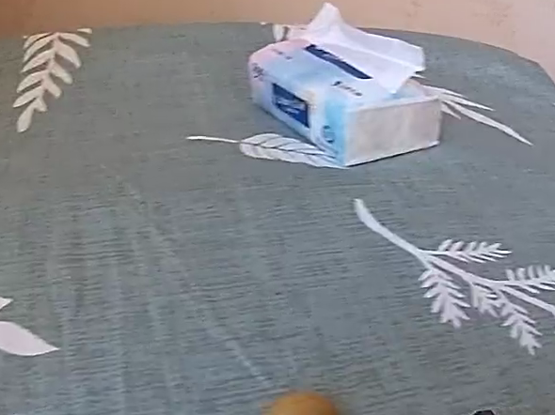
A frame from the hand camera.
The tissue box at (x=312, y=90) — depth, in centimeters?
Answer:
37.7 cm
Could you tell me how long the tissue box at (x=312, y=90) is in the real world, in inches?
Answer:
5.9 in
